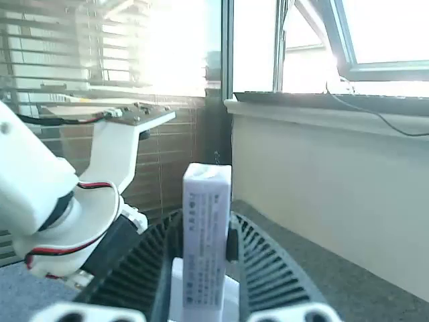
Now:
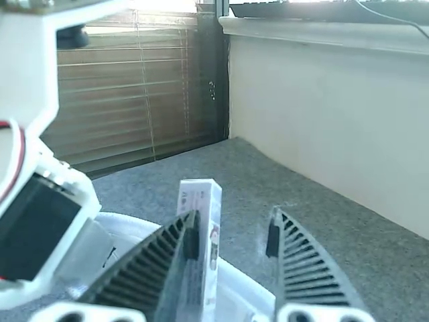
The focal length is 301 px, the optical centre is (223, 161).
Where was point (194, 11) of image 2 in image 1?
[203, 95]
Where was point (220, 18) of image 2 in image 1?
[225, 101]
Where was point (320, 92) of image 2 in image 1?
[310, 162]
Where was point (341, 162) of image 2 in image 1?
[333, 223]
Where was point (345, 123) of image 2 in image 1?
[334, 189]
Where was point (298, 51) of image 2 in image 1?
[291, 128]
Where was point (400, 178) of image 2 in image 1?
[385, 238]
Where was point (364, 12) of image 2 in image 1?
[339, 103]
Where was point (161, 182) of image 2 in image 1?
hidden
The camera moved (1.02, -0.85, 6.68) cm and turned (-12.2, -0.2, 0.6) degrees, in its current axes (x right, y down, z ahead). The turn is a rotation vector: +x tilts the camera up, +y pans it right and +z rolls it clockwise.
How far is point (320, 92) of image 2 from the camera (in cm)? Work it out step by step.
Match in image 1: (310, 162)
Lens distortion: small
Without the rotation = (310, 162) rotated by (12.2, 0.2, -0.6) degrees = (313, 96)
Disparity in x = 313 - 320 = -7 px, too small to triangulate
Estimated depth ≈ 48.6 cm
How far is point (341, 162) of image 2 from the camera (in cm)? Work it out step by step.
Match in image 1: (333, 223)
Lens distortion: small
Without the rotation = (333, 223) rotated by (12.2, 0.2, -0.6) degrees = (332, 157)
Disparity in x = 332 - 341 = -9 px, too small to triangulate
Estimated depth ≈ 48.6 cm
